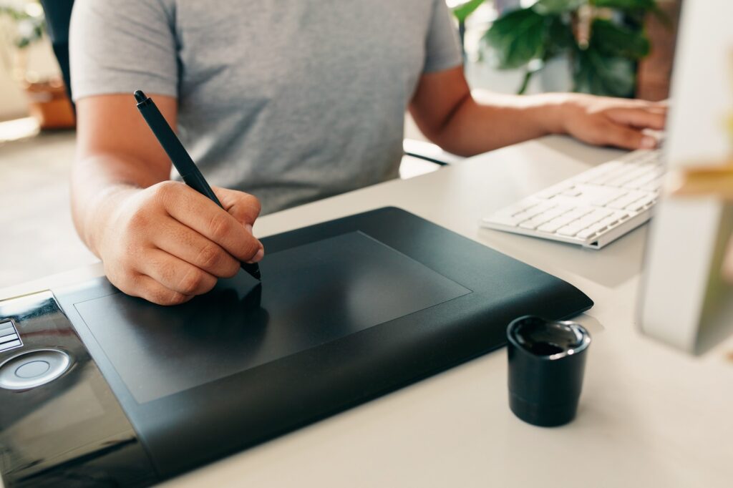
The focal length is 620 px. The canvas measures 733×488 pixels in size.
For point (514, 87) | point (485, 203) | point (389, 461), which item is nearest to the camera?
point (389, 461)

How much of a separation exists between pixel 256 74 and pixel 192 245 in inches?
19.2

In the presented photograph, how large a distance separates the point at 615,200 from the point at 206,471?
1.78 feet

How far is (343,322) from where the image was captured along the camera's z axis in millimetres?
481

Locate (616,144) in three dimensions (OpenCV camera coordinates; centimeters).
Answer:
(38, -15, 94)

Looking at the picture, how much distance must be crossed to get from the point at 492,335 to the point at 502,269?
0.11m

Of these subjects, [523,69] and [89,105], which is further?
[523,69]

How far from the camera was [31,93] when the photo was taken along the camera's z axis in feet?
14.2

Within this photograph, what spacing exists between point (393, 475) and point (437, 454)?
0.03m

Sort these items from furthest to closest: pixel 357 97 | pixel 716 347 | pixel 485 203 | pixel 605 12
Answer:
pixel 605 12
pixel 357 97
pixel 485 203
pixel 716 347

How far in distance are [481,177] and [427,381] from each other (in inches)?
19.0

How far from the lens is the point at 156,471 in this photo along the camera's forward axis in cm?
36

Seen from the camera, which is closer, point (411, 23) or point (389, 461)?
point (389, 461)

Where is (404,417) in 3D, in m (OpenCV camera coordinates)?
(0.02, 0.11, 0.40)

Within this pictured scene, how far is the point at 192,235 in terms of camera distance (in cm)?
53

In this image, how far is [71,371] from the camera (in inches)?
17.4

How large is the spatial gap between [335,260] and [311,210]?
0.62 ft

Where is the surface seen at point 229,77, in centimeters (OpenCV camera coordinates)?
(-21, -25, 94)

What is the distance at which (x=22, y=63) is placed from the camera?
15.3ft

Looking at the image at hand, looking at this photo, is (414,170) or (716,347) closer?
(716,347)

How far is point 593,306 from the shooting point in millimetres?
525

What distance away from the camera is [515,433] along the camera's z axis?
0.39 m

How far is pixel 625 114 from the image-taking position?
95 cm
